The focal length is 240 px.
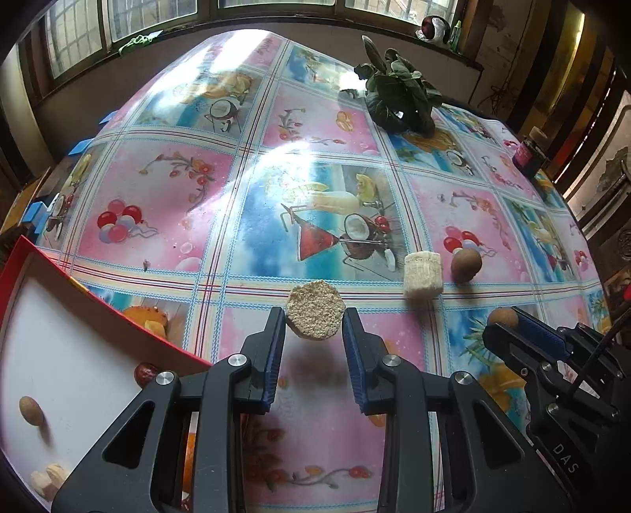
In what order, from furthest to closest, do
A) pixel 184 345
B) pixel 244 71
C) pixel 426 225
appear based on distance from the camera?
pixel 244 71 > pixel 426 225 > pixel 184 345

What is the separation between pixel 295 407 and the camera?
116 millimetres

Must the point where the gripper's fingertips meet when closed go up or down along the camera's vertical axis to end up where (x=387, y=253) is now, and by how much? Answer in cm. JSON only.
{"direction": "up", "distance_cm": 3.8}

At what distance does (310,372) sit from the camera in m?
0.127

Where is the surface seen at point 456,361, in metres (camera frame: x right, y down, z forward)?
(0.098, 0.070, 0.134)

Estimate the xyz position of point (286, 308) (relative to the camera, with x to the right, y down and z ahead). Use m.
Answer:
(-0.012, 0.024, 0.115)

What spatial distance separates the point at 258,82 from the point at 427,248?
277mm

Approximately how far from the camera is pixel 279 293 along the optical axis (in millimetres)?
150

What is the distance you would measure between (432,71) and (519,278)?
1202 millimetres

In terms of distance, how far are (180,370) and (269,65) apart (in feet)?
1.210

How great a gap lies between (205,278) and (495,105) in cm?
160.0

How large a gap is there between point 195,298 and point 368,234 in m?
0.131

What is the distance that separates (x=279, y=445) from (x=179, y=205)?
7.44 inches

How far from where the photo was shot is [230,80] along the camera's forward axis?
0.229m

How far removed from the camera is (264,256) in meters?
0.163

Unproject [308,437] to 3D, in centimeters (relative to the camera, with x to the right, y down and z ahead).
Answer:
(-0.2, 9.8, 10.7)

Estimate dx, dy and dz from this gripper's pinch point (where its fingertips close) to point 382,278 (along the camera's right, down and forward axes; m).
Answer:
(0.048, -0.021, 0.031)

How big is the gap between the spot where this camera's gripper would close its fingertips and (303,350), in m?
0.020

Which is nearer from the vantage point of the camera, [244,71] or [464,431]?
[464,431]

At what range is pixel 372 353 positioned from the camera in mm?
85

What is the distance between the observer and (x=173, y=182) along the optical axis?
0.591 ft

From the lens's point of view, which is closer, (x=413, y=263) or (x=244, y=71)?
(x=413, y=263)

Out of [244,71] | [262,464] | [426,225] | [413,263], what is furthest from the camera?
[244,71]

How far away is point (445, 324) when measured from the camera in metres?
0.147

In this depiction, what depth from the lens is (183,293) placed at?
5.65 inches

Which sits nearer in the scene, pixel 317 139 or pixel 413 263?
pixel 413 263

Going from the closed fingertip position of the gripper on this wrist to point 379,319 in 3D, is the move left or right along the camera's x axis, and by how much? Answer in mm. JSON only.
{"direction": "right", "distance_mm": 43}
